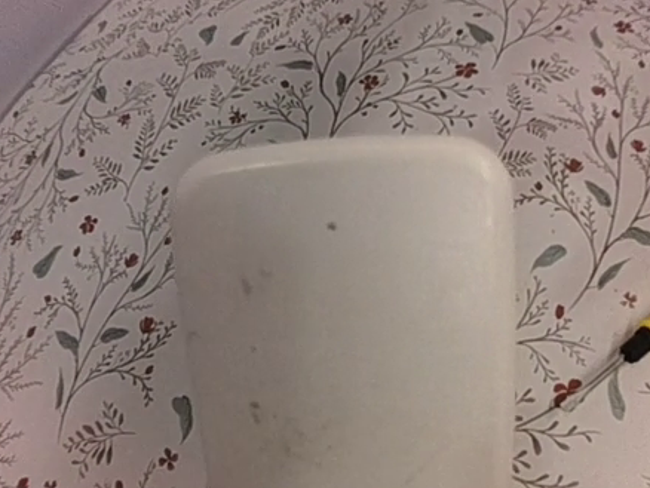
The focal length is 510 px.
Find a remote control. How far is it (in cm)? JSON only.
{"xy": [345, 378], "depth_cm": 7.1}
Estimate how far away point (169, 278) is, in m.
0.317
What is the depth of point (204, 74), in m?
0.406
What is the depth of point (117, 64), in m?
0.439
